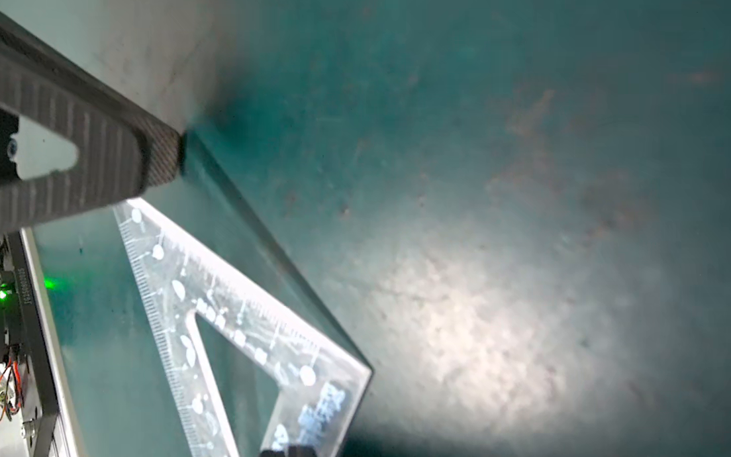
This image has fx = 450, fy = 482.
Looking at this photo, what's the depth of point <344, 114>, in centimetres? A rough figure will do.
9 cm.

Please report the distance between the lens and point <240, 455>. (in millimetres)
117 mm.

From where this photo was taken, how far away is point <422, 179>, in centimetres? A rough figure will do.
8 cm.

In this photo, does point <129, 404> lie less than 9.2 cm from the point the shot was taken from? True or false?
False.

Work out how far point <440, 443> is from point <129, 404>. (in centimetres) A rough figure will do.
14 cm.

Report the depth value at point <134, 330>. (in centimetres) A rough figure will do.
16 cm.

